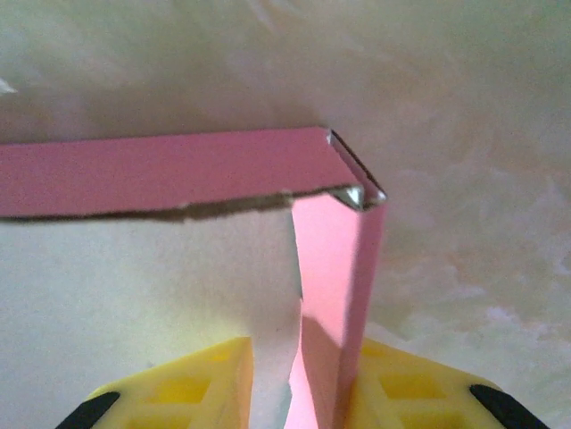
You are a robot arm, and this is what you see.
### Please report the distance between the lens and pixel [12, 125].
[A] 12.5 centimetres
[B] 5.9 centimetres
[B]

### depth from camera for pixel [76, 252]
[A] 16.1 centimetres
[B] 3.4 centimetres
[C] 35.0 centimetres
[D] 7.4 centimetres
[D]

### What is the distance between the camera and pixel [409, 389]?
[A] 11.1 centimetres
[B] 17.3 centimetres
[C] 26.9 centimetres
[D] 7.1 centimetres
[D]

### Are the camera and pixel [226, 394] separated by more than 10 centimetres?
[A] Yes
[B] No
[B]

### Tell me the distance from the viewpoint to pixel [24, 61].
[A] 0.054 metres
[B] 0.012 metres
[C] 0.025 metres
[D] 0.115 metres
[A]

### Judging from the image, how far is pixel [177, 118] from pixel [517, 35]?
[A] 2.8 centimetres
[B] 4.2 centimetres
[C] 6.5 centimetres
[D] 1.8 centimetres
[C]

